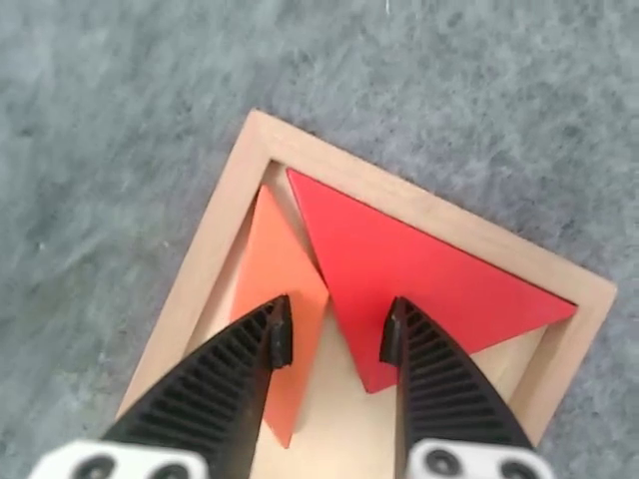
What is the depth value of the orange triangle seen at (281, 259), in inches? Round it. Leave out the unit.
5
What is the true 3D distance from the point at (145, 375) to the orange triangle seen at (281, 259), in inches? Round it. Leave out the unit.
2
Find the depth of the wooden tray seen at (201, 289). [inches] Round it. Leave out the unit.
5
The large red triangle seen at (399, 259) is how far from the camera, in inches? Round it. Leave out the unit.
5
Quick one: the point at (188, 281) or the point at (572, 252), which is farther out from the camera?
point at (572, 252)
